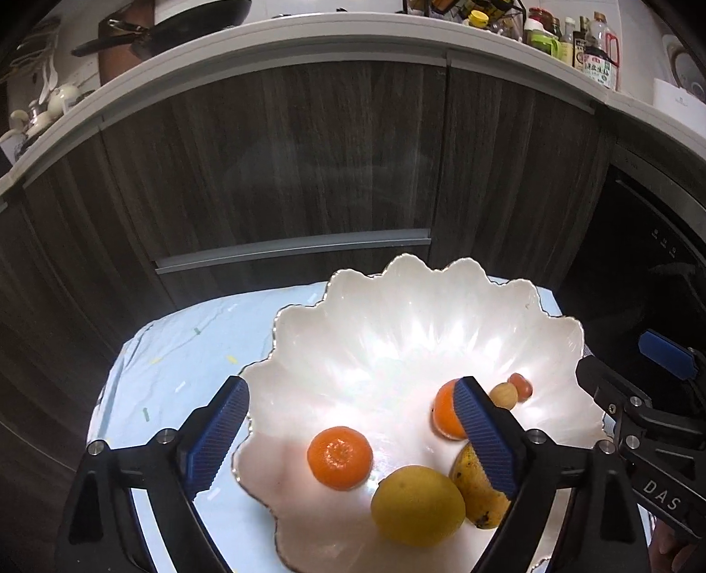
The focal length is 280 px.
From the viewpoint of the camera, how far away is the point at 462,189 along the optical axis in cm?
46.7

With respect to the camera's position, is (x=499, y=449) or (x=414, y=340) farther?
(x=414, y=340)

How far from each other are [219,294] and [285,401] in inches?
17.93

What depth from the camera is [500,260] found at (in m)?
0.59

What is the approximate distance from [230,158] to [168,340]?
294mm

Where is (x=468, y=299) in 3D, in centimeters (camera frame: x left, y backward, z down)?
(-11.1, -25.4, 1.1)

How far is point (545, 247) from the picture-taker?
22.42 inches

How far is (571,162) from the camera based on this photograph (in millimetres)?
415

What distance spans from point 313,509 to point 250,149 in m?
0.46

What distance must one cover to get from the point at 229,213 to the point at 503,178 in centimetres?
51.2

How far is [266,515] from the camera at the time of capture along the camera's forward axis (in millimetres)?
152

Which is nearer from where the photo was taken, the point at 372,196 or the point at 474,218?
the point at 372,196

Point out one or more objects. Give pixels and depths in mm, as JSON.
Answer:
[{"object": "red cherry tomato", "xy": [521, 386], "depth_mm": 200}, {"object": "mandarin", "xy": [339, 458], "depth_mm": 155}, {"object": "white scalloped bowl", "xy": [400, 330], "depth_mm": 259}, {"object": "blue cloth", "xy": [181, 367], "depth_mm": 247}, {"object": "lemon", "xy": [418, 505], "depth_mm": 117}]

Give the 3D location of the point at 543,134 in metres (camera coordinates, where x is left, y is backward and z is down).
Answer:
(-0.360, -0.381, -0.296)

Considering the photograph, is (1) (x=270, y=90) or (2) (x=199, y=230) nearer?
(1) (x=270, y=90)

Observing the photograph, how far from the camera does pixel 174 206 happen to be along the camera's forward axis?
16.59 inches

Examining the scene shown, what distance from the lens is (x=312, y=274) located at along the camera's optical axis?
559 millimetres

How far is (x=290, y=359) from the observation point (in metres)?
0.21
